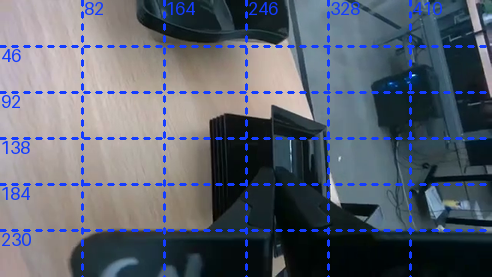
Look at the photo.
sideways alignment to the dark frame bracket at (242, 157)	left: 1.3 cm
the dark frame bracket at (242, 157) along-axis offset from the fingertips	2.3 cm
